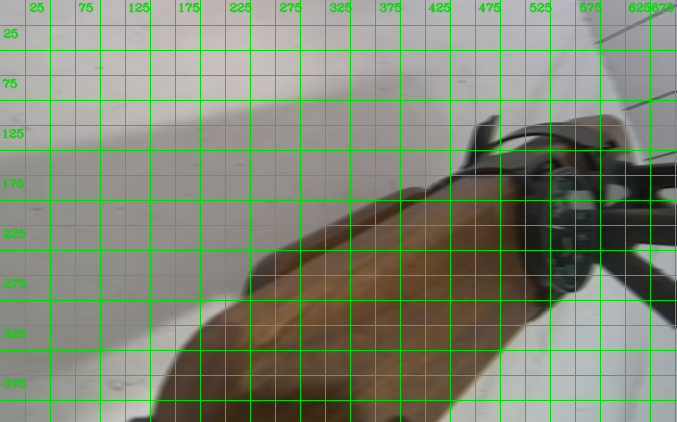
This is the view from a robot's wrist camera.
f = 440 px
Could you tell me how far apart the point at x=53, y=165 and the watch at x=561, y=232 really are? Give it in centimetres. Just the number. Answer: 17.3
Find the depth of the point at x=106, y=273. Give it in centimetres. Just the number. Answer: 14.5
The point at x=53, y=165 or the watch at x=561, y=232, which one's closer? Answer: point at x=53, y=165
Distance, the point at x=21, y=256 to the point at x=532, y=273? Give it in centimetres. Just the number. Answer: 16.6
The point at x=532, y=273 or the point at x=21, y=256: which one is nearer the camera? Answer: point at x=21, y=256
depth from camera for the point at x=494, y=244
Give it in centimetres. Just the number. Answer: 14.8
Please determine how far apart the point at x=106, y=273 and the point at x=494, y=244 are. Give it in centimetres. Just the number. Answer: 12.8
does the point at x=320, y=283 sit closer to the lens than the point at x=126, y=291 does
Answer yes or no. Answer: yes
